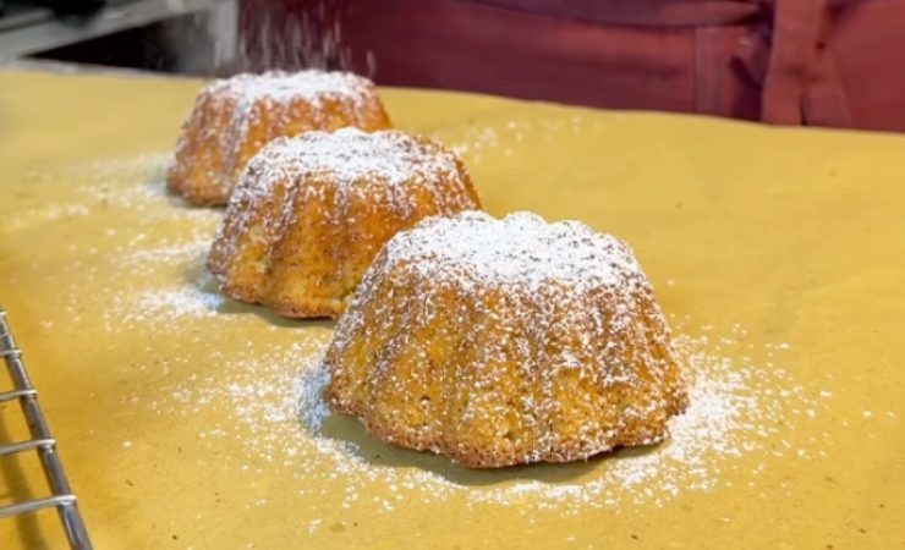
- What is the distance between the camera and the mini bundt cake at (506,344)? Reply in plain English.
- Around 18.5 inches.
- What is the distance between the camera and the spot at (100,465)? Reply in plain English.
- Around 18.4 inches.
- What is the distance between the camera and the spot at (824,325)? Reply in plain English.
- Around 21.3 inches.
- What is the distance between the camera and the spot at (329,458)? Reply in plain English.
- Around 18.6 inches.
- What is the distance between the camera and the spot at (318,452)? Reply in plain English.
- Around 18.7 inches.
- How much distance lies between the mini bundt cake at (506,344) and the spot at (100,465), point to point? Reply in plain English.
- About 4.3 inches, straight-line.
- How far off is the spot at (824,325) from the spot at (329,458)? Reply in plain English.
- Somewhere around 6.4 inches.
